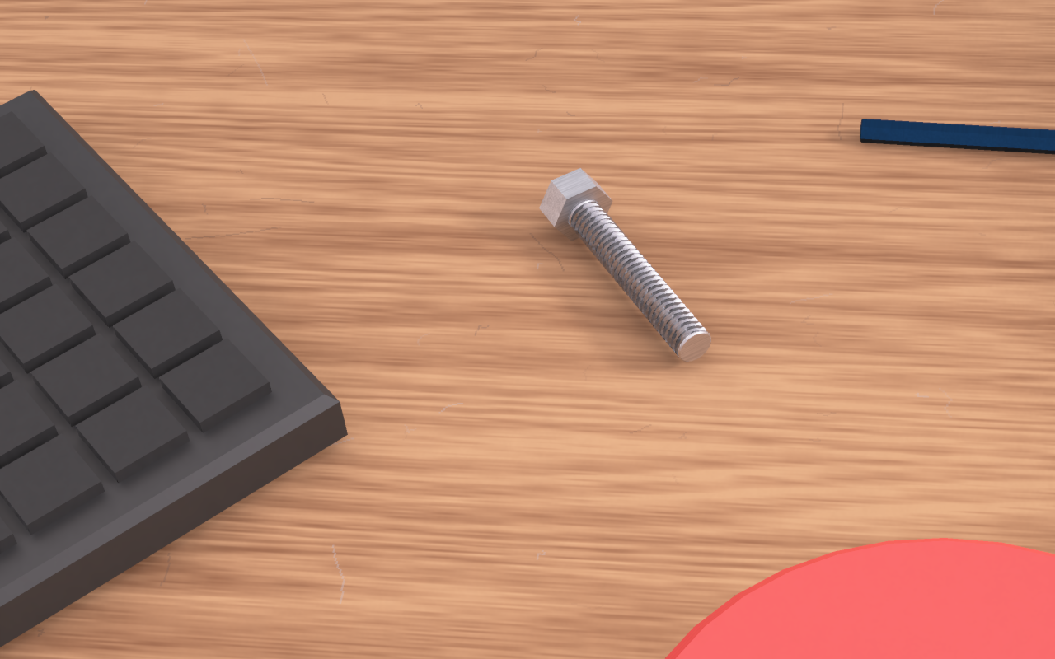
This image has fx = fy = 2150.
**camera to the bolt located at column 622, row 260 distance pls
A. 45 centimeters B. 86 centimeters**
A

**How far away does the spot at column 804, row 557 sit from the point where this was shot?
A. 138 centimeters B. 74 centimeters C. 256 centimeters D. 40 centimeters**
D

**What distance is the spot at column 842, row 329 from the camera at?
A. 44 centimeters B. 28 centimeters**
A

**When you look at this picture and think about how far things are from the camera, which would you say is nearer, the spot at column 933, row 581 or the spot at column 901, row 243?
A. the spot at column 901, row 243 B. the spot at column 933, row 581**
B

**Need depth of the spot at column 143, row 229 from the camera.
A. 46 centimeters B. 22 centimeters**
A

